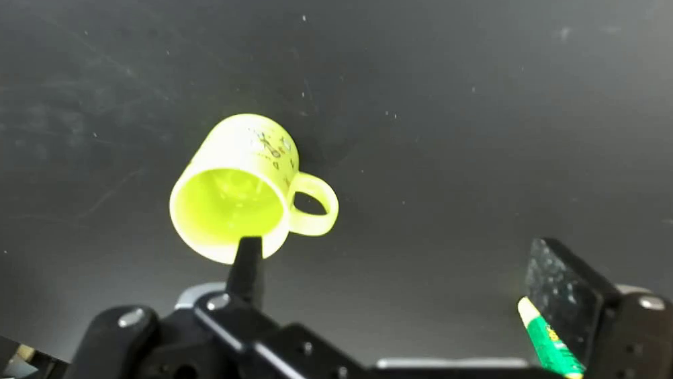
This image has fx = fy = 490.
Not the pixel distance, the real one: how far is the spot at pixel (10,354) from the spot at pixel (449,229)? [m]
roughly 0.804 meters
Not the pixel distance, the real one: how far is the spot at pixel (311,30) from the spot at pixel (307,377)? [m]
roughly 0.332 meters
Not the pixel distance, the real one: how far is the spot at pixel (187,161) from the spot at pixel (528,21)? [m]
roughly 0.297 meters
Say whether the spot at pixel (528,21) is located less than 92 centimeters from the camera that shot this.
Yes
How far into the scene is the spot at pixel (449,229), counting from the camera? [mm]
It's roughly 464 millimeters from the lens.
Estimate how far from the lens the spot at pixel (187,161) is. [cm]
Maybe 43.3 centimeters.
